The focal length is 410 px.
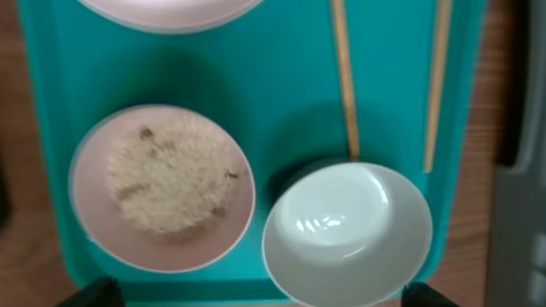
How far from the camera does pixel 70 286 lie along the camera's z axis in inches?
13.20

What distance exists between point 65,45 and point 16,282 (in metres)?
0.204

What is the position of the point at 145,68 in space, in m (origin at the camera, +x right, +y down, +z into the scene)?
(-0.089, -0.060, 0.282)

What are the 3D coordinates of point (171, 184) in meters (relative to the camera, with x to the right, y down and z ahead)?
(-0.074, 0.022, 0.296)

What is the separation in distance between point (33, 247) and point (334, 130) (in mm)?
258

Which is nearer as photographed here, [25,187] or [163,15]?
[163,15]

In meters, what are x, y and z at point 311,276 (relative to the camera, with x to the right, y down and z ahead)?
(0.031, 0.098, 0.324)

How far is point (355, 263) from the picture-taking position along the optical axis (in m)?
0.331

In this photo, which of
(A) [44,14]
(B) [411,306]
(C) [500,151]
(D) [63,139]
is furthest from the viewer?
(C) [500,151]

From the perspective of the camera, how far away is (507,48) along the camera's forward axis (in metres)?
0.297

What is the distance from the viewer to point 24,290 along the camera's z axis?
13.13 inches

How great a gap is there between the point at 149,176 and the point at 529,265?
288 mm

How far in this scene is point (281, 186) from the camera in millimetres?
316

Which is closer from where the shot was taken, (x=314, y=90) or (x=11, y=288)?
(x=314, y=90)

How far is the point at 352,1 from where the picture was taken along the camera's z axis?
27.7cm

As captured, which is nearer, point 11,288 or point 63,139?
point 63,139

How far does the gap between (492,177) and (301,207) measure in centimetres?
15.7

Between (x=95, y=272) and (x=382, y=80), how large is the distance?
27.3 cm

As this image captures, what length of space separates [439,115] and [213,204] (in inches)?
7.13

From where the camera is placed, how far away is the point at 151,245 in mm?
298

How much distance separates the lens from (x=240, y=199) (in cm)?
29.1

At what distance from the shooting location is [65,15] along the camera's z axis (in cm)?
26.7

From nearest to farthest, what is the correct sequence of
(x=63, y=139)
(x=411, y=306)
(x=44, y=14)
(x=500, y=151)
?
(x=411, y=306)
(x=44, y=14)
(x=63, y=139)
(x=500, y=151)
